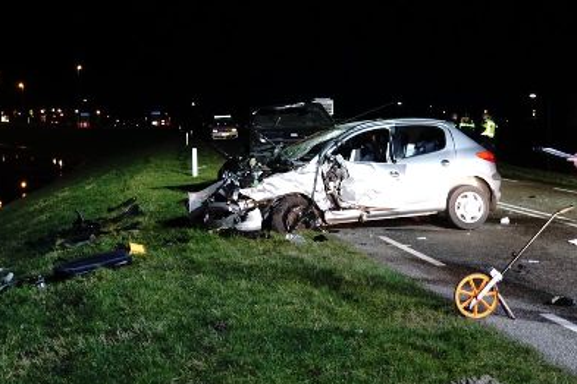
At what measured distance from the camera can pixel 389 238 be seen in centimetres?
1134

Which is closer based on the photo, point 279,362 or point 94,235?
point 279,362

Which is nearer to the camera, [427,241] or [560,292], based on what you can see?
[560,292]

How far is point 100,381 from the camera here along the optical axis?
5.24 metres

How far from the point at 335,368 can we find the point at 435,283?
3.33 m

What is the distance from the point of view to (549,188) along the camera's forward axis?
60.9 ft

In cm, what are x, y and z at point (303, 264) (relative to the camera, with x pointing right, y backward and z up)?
(17, -860, -82)

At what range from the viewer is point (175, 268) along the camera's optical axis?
8513 mm

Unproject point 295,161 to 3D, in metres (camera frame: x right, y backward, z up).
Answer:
(0.11, -11.12, 0.44)

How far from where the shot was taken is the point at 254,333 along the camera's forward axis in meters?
5.96

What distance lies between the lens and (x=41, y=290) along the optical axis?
8323 millimetres

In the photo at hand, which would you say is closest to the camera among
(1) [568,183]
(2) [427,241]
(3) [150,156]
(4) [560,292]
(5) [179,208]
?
(4) [560,292]

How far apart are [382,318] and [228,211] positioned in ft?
14.3

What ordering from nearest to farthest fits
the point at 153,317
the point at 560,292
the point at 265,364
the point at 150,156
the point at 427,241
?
the point at 265,364, the point at 153,317, the point at 560,292, the point at 427,241, the point at 150,156

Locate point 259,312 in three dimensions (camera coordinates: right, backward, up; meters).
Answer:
(-0.25, -6.56, -1.04)

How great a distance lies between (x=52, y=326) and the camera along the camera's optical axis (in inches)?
274

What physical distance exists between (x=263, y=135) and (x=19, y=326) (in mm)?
10818

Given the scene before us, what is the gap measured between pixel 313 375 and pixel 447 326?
5.30 feet

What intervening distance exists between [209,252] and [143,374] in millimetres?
4074

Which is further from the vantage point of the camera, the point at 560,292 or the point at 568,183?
the point at 568,183

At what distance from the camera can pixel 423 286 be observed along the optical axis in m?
8.01

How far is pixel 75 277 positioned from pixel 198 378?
391cm

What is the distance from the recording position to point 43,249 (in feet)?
41.1
